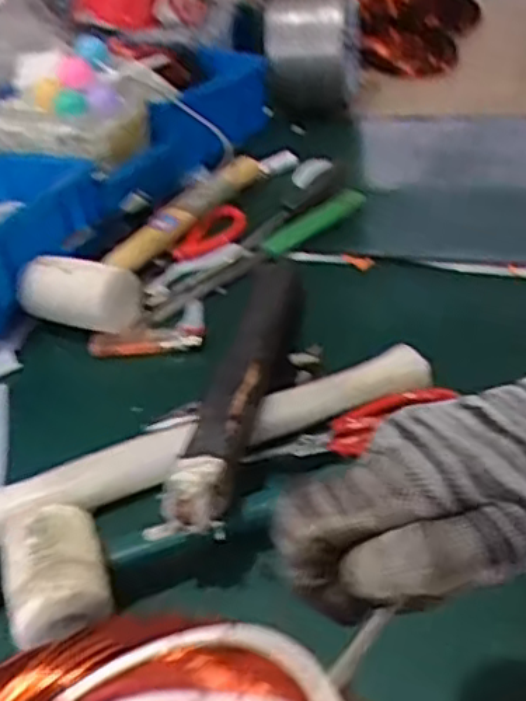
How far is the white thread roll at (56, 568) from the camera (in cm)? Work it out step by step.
Endpoints: (38, 507), (68, 636)
Physical size: about 6.8 cm
Size in pixels = sqrt((68 - 38)^2 + (636 - 507)^2) = 132 px
Focal length: about 790 px
Distance = focal length * physical size / size in pixels = 790 * 6.8 / 132 = 40.7 cm
